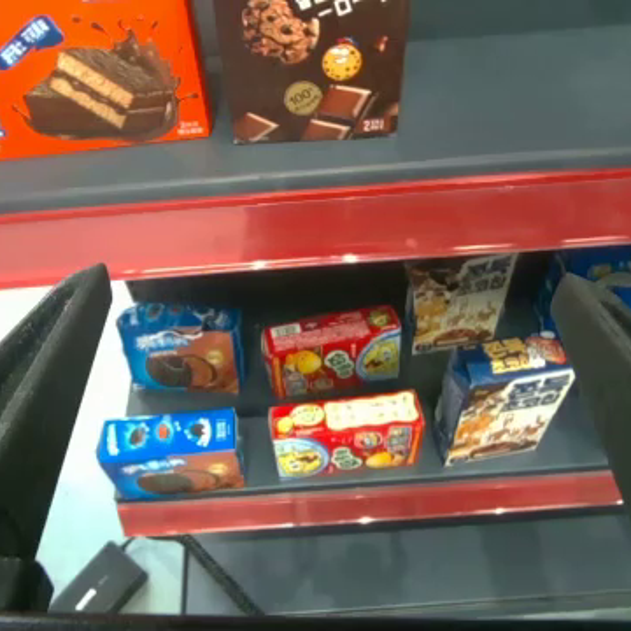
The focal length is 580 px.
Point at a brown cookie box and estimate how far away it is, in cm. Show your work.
Pixel: (312, 63)
Edges: (223, 71), (402, 71)
Size in pixels = 402 - 223 = 179 px
Real size ≈ 8.3 cm
Distance from the camera = focal length × real size / size in pixels = 580 × 8.3 / 179 = 26.9 cm
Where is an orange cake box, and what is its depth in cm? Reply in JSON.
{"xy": [25, 79], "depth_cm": 27.4}
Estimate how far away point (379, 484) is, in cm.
58.7
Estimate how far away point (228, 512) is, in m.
0.599
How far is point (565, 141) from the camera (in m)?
0.296
